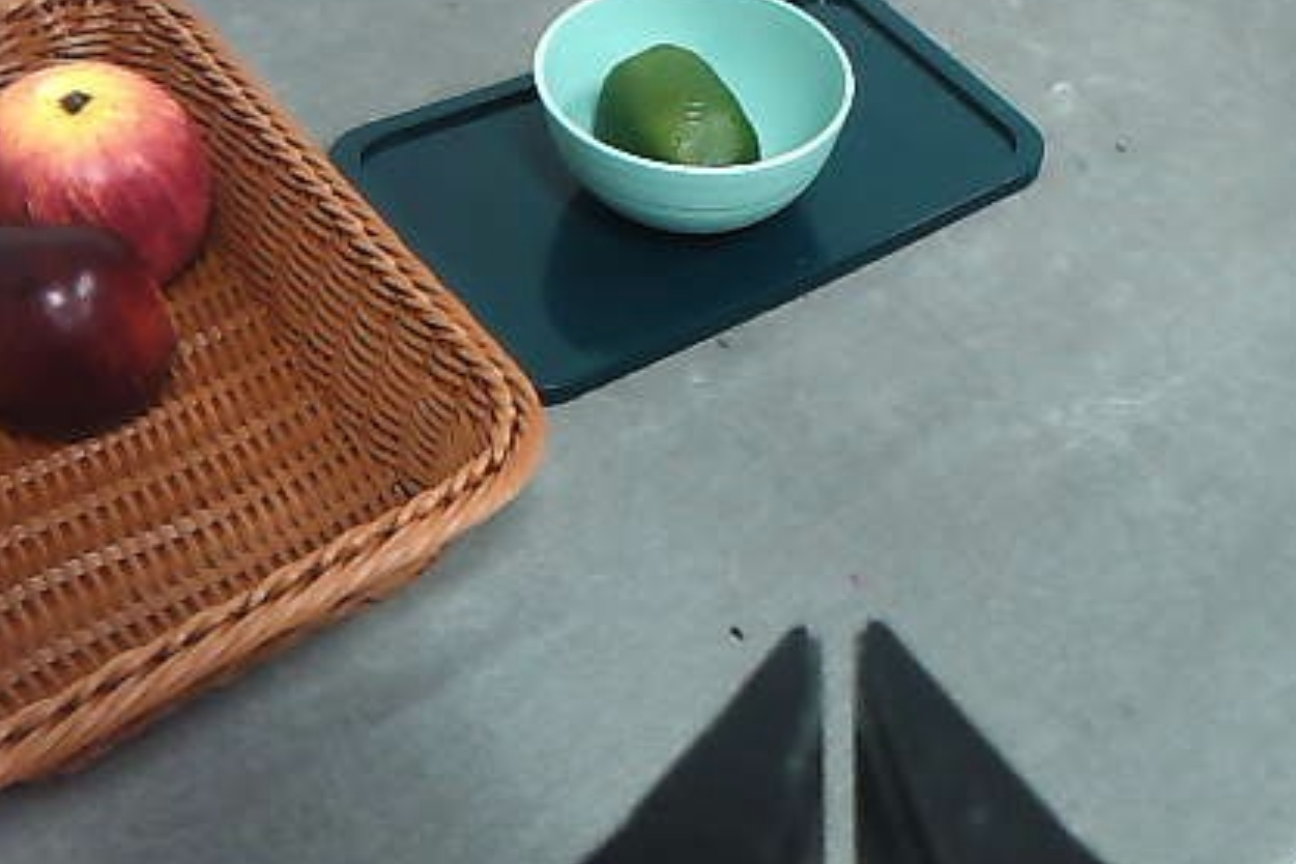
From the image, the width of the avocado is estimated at 5.7 cm.
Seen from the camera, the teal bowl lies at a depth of 56.7 cm.
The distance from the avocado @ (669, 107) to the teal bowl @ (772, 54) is 6.1 cm.
